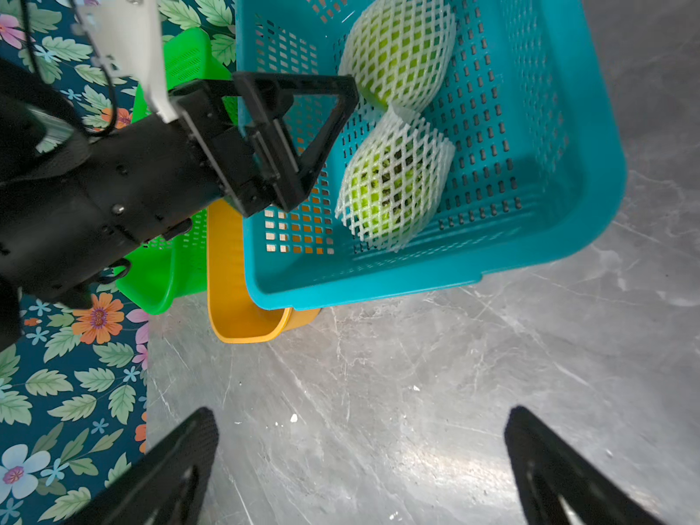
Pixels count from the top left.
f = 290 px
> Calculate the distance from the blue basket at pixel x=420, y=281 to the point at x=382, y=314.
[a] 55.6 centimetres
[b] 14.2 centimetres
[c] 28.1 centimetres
b
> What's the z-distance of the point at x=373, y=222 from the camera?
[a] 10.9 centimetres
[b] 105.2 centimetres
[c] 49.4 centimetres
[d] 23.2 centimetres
d
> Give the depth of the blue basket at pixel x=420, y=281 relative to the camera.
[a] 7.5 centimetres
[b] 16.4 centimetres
b
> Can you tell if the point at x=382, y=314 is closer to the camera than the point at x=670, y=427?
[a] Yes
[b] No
b
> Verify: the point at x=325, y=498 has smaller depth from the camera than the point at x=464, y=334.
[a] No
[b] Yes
a
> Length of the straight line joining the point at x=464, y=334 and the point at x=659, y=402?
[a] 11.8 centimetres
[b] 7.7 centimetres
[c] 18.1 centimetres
a
